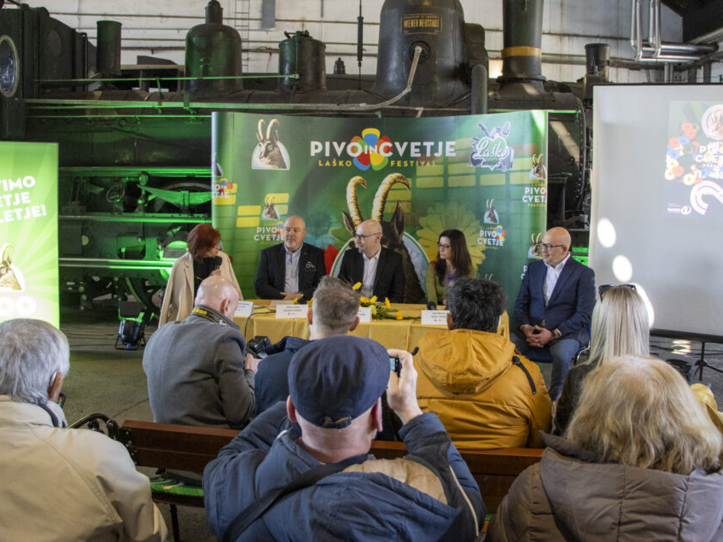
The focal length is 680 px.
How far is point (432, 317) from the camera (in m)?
4.254
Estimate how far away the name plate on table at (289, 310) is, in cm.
434.4
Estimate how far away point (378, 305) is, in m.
4.488
